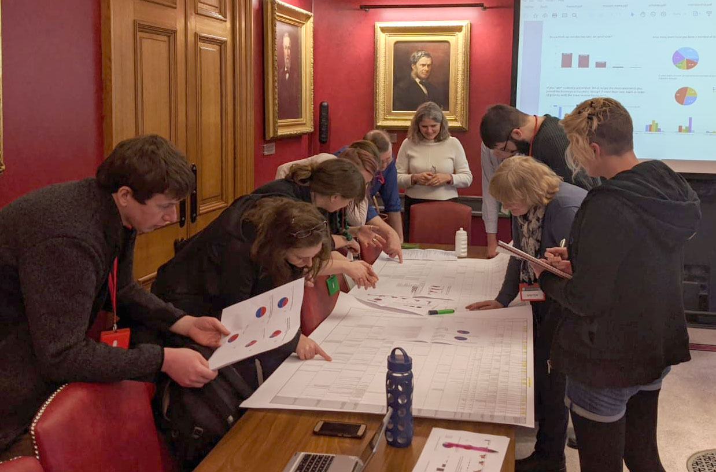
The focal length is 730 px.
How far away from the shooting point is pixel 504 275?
3279 millimetres

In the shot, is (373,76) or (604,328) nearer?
(604,328)

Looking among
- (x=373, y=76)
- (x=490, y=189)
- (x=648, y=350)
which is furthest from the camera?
(x=373, y=76)

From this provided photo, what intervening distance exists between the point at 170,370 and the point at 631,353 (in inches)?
43.7

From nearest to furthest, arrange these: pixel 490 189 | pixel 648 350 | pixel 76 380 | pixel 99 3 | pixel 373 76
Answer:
1. pixel 76 380
2. pixel 648 350
3. pixel 490 189
4. pixel 99 3
5. pixel 373 76

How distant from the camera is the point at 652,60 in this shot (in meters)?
4.95

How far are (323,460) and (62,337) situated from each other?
57 cm

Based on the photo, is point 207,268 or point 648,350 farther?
point 207,268

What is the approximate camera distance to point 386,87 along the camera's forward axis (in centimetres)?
612

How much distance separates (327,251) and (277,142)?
3278mm

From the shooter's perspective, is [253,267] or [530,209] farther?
[530,209]

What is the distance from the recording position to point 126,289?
196 centimetres

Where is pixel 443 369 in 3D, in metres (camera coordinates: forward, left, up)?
(2.01, -0.24, -0.37)

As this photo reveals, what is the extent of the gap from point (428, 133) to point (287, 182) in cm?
257

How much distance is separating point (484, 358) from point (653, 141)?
3.50 m

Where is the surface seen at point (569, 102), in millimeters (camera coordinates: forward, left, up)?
(5121, -1496, 939)

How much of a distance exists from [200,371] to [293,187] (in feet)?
3.62

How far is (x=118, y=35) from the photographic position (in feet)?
10.6

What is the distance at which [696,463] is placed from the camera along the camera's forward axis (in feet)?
9.99

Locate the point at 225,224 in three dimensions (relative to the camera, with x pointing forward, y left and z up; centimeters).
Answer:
(218, 40, 3)

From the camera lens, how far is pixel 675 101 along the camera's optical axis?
4953 millimetres

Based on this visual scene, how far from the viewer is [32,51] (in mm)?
2719

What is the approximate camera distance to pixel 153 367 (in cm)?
157
